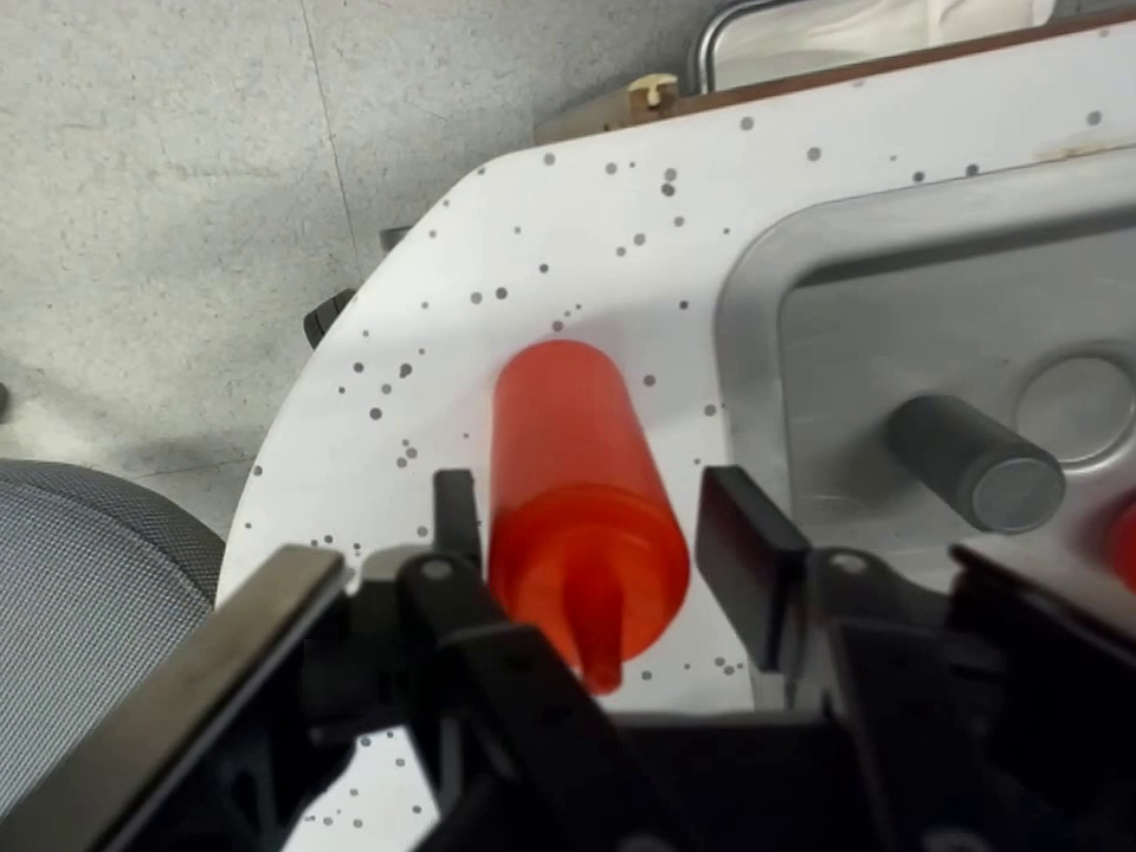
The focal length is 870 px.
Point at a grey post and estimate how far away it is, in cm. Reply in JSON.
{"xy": [980, 466], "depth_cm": 23.8}
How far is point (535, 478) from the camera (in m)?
0.150
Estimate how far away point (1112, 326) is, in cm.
27.2
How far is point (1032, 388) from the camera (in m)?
0.280
